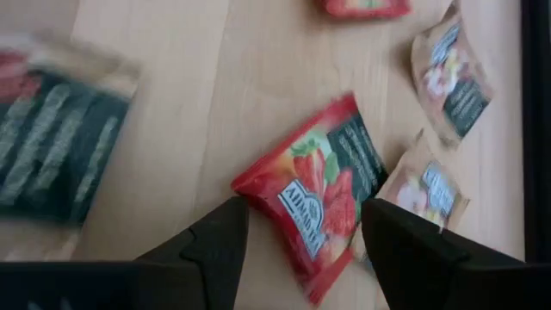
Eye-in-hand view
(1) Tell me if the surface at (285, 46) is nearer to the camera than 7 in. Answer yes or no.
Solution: yes
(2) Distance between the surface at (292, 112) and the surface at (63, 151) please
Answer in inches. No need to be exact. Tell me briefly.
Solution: Approximately 3 in.
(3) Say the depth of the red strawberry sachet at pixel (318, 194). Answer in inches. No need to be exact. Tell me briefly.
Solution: 4 in, roughly.
